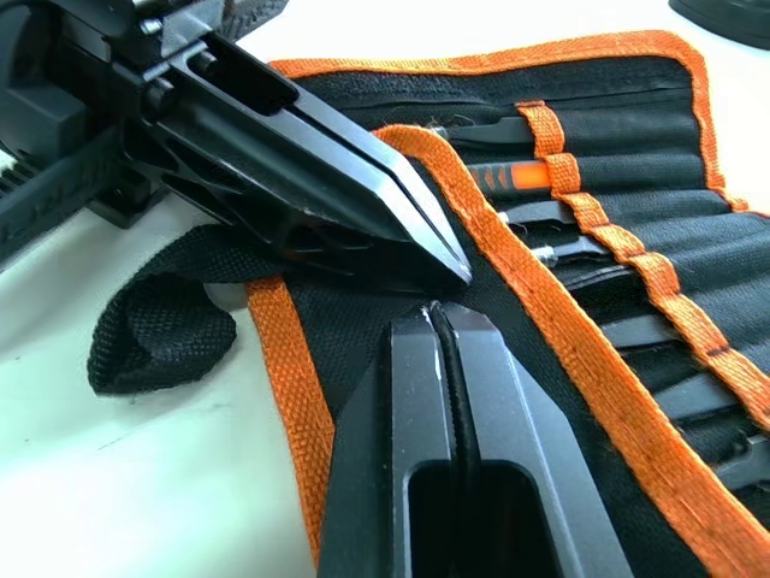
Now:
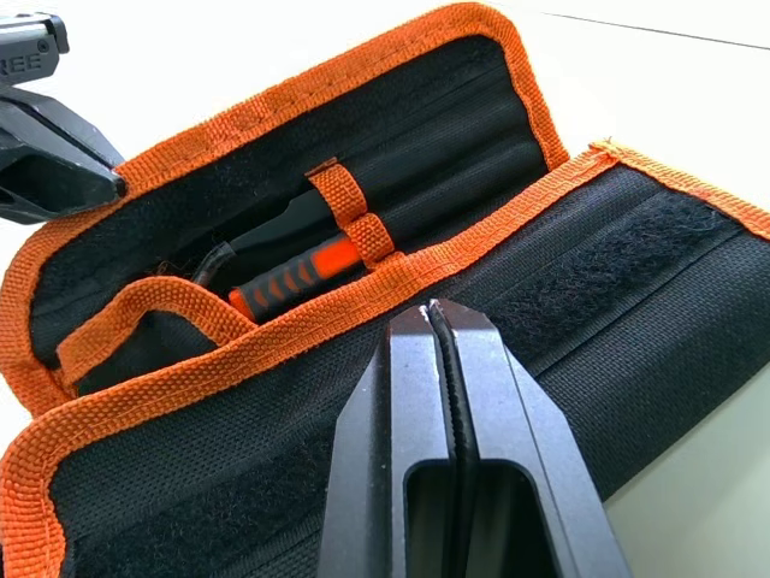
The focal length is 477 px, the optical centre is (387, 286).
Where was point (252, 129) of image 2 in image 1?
moved
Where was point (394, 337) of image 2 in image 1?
on the gripper
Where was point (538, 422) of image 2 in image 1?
on the gripper
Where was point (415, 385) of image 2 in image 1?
moved
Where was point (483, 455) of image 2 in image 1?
on the gripper
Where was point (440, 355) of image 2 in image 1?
on the gripper
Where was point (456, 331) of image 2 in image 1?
on the gripper
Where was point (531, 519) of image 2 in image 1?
on the gripper
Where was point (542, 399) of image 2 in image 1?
on the gripper
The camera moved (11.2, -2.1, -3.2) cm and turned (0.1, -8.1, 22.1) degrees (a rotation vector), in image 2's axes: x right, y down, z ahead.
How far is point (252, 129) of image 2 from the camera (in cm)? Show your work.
Match in image 1: it moved, so can't triangulate
Estimated depth ≈ 11.8 cm
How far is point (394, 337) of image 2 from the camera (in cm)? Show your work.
Match in image 1: it moves with the camera, so can't triangulate
Estimated depth ≈ 7.4 cm
